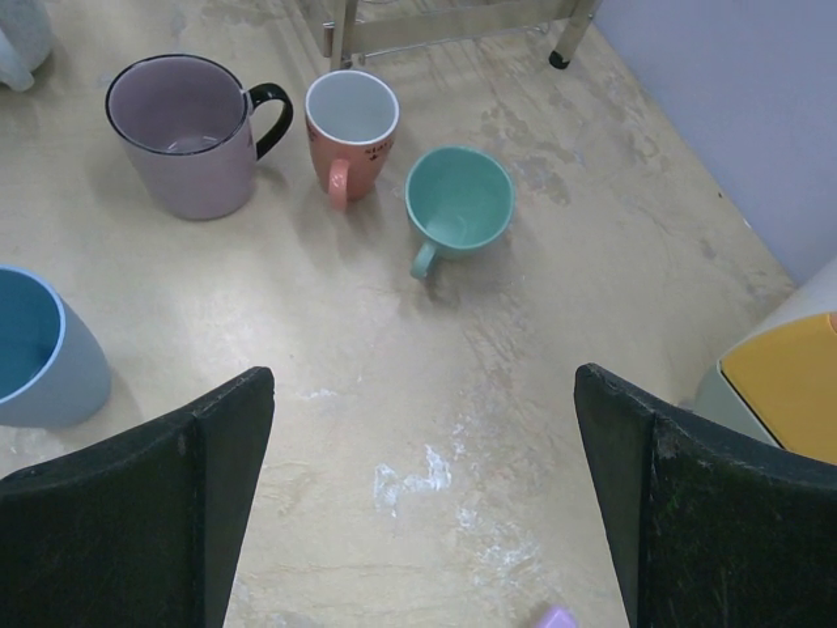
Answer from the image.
Q1. Is the blue cup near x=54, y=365's pixel x-coordinate greater than half the image width?
A1. No.

Q2. If you flipped this picture across its vertical axis, on which side of the blue cup would the pale mug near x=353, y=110 be: left or right?
A2. Left.

Q3. Which direction, left or right, would you tug the black handle to get it nearer the middle of the image?
A3. Right.

Q4. If someone viewed this photo upside down, would the blue cup look lower than the black handle to them?
A4. No.

Q5. Were the two exactly the same model, which would appear tinier in this gripper's view, the blue cup or the black handle?
A5. The black handle.

